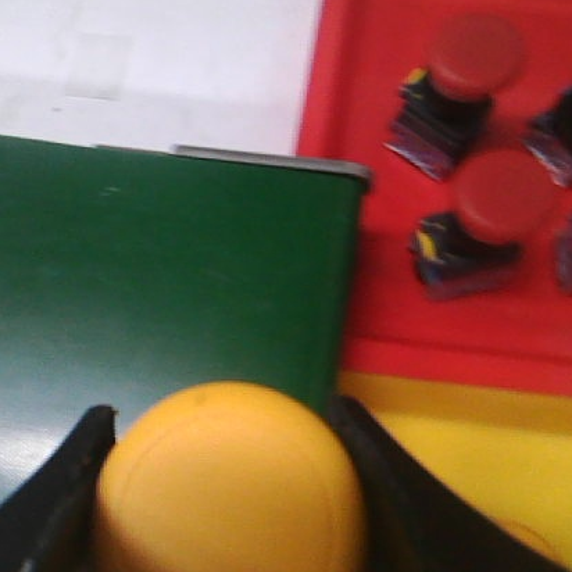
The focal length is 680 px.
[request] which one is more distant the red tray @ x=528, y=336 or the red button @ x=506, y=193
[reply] The red tray.
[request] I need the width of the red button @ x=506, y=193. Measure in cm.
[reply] Approx. 3.6 centimetres.
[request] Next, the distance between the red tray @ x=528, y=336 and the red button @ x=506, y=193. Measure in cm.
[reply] Approx. 8.8 centimetres.
